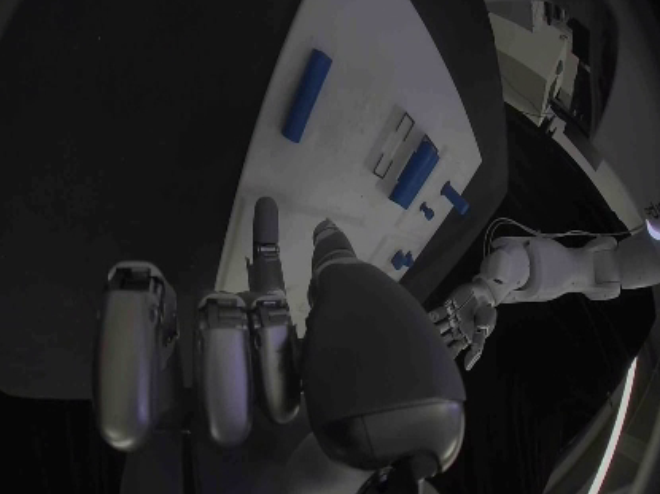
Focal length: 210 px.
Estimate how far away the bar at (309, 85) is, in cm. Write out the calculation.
Actual size: about 5.1 cm
Edges: (288, 138), (323, 53)
Size in pixels = sqrt((323 - 288)^2 + (138 - 53)^2) = 92 px
Depth = focal length * actual size / size in pixels = 210 * 5.1 / 92 = 11.6 cm
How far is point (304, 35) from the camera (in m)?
0.103
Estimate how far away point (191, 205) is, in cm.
14.7
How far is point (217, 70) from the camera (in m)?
0.099
